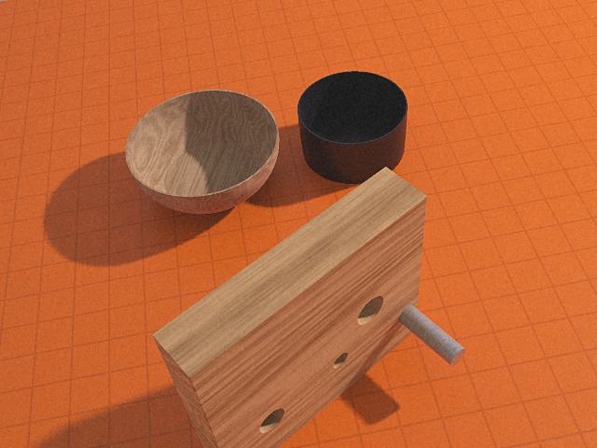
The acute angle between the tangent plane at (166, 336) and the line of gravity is 90 deg.
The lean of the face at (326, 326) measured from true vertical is 0 deg.
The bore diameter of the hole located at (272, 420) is 20 mm.
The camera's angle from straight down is 40 deg.
